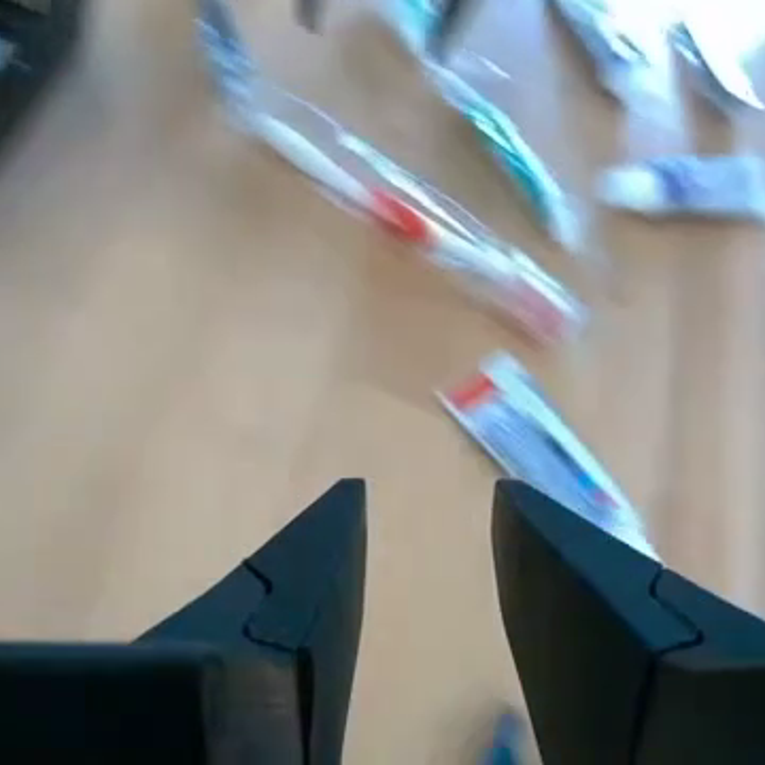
[request] How far away along the pointing direction is the small tube @ (x=540, y=434) from the gripper fingertips?
[reply] Depth-wise, along the approach, the small tube @ (x=540, y=434) lies in front of the fingers by 14.3 centimeters.
[request] Would lining up on the small tube @ (x=540, y=434) mean heading right?
[reply] yes
